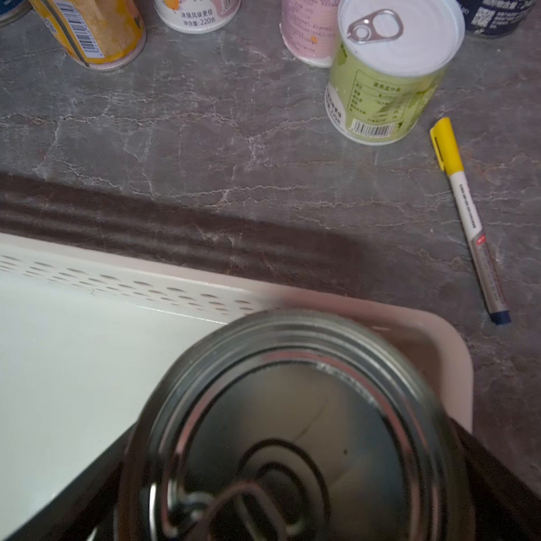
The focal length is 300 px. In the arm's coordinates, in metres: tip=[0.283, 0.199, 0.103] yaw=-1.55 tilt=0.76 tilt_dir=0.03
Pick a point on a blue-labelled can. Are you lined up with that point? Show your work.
Blue-labelled can: at (294, 422)
Going straight down, the gripper lands at: (292, 438)
Error right in the picture ≈ 0.000 m
Error up in the picture ≈ 0.007 m
Picture right, in the arm's axes = (cos(yaw), sin(yaw)) = (cos(-1.55), sin(-1.55)) = (0.021, -1.000)
Picture up, in the arm's axes = (-sin(yaw), cos(yaw)) = (1.000, 0.021)
Move = error right · picture right + error up · picture up = 0.000 · (0.021, -1.000) + 0.007 · (1.000, 0.021) = (0.007, 0.000) m
New position = tip + move = (0.283, 0.199) + (0.007, 0.000) = (0.290, 0.199) m
Length of the move = √(0.007² + 0.000²) = 0.007 m
Lined up (within 0.02 m)? 0.007 < 0.02, so yes
